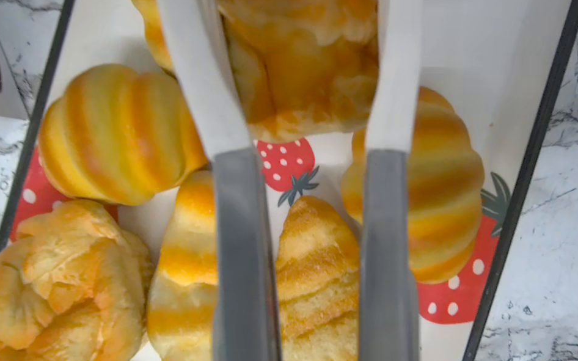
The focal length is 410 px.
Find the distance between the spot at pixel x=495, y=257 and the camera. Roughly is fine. Close to 20 centimetres.
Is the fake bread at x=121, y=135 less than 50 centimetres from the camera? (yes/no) Yes
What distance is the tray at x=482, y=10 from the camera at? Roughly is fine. Roughly 21 centimetres.
